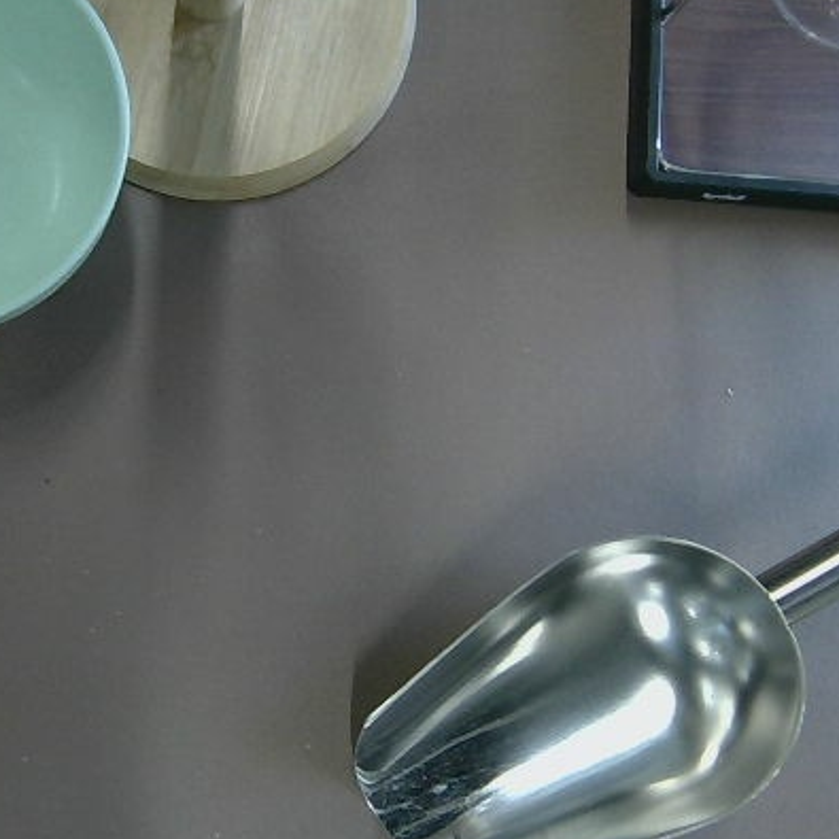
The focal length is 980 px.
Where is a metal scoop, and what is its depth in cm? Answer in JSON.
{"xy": [623, 701], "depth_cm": 35.8}
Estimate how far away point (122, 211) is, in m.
0.40
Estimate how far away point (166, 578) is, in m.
0.38
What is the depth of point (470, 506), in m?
0.39
